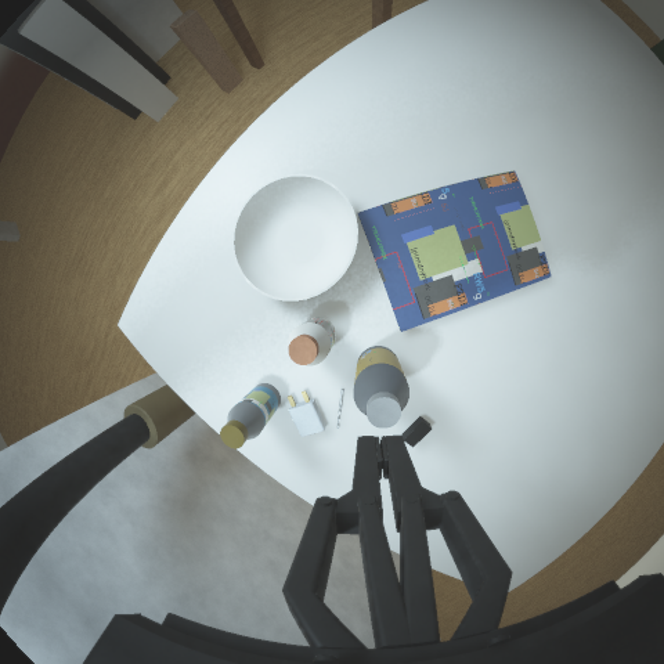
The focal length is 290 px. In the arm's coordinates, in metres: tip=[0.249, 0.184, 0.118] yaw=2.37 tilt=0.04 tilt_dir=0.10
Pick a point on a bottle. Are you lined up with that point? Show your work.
Bottle: at (381, 386)
Where the gripper would land: (374, 372)
Error right in the image ~ 0.006 m
Error up in the image ~ -0.009 m
Image right, in the arm's axes = (cos(yaw), sin(yaw)) = (cos(2.37), sin(2.37)) = (-0.717, 0.697)
Image up, in the arm's axes = (-sin(yaw), cos(yaw)) = (-0.697, -0.717)
Move = error right * image right + error up * image up = 0.006 * (-0.717, 0.697) + (-0.009) * (-0.697, -0.717) = (0.002, 0.011) m
Target = tip + move = (0.249, 0.184) + (0.002, 0.011) = (0.251, 0.195) m
Length of the move = sqrt(0.002**2 + 0.011**2) = 0.011 m
Lined up (within 0.02 m)? 0.011 < 0.02, so yes
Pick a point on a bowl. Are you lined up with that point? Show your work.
Bowl: at (295, 237)
Where the gripper would land: (374, 372)
Error right in the image ~ -0.101 m
Error up in the image ~ 0.150 m
Image right, in the arm's axes = (cos(yaw), sin(yaw)) = (cos(2.37), sin(2.37)) = (-0.717, 0.697)
Image up, in the arm's axes = (-sin(yaw), cos(yaw)) = (-0.697, -0.717)
Move = error right * image right + error up * image up = -0.101 * (-0.717, 0.697) + 0.150 * (-0.697, -0.717) = (-0.032, -0.178) m
Target = tip + move = (0.249, 0.184) + (-0.032, -0.178) = (0.217, 0.006) m
Length of the move = sqrt((-0.032)**2 + (-0.178)**2) = 0.181 m
Lined up (within 0.02 m)? 0.181 >= 0.02, so no
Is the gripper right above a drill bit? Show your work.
Drill bit: at (340, 403)
Where the gripper would land: (374, 372)
Error right in the image ~ -0.044 m
Error up in the image ~ -0.076 m
Image right, in the arm's axes = (cos(yaw), sin(yaw)) = (cos(2.37), sin(2.37)) = (-0.717, 0.697)
Image up, in the arm's axes = (-sin(yaw), cos(yaw)) = (-0.697, -0.717)
Move = error right * image right + error up * image up = -0.044 * (-0.717, 0.697) + (-0.076) * (-0.697, -0.717) = (0.085, 0.024) m
Target = tip + move = (0.249, 0.184) + (0.085, 0.024) = (0.334, 0.208) m
Length of the move = sqrt(0.085**2 + 0.024**2) = 0.088 m
Lined up (within 0.02 m)? 0.088 >= 0.02, so no
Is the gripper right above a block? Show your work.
Block: at (417, 432)
Where the gripper would land: (374, 372)
Error right in the image ~ 0.062 m
Error up in the image ~ -0.117 m
Image right, in the arm's axes = (cos(yaw), sin(yaw)) = (cos(2.37), sin(2.37)) = (-0.717, 0.697)
Image up, in the arm's axes = (-sin(yaw), cos(yaw)) = (-0.697, -0.717)
Move = error right * image right + error up * image up = 0.062 * (-0.717, 0.697) + (-0.117) * (-0.697, -0.717) = (0.037, 0.127) m
Target = tip + move = (0.249, 0.184) + (0.037, 0.127) = (0.286, 0.311) m
Length of the move = sqrt(0.037**2 + 0.127**2) = 0.132 m
Lined up (within 0.02 m)? 0.132 >= 0.02, so no
